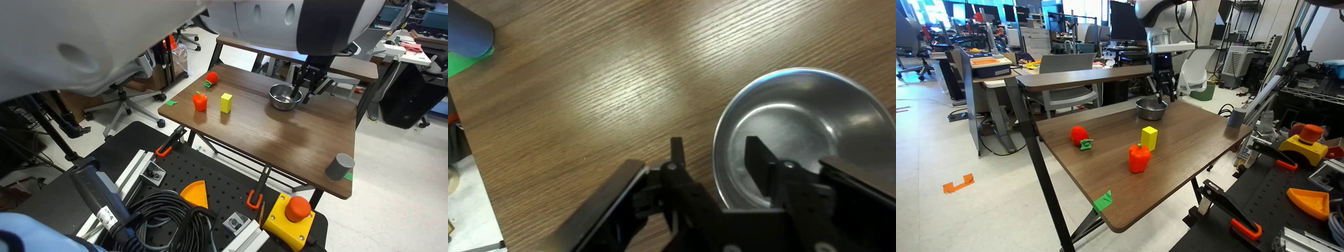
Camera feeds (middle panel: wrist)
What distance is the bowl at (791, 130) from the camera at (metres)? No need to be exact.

0.22 m.

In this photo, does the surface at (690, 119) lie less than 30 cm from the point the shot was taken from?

Yes.

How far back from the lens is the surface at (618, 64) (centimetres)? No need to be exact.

24 cm.

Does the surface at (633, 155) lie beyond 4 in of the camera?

Yes.

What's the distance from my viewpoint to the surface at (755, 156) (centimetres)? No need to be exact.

14 cm.

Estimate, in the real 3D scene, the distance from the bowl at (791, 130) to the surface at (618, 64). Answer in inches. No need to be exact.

7 in.

